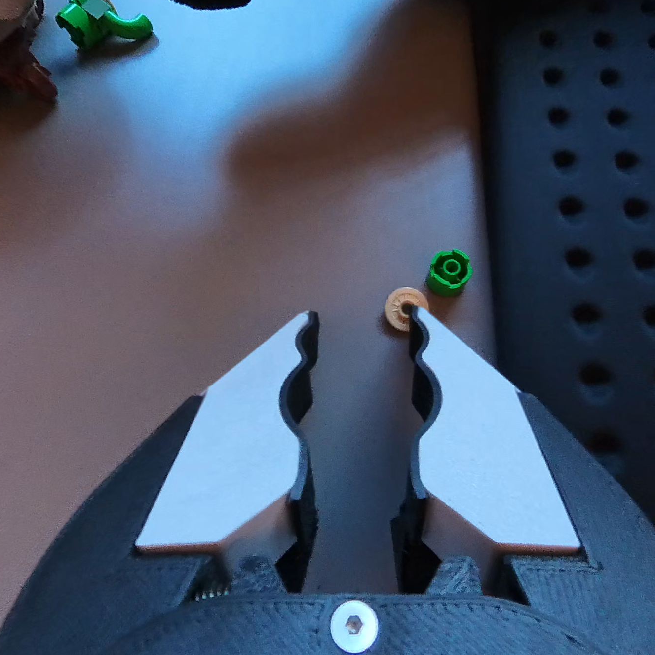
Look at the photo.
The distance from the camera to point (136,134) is 0.20 metres.
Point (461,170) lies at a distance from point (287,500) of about 0.16 metres.
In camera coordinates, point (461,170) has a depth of 0.18 metres.
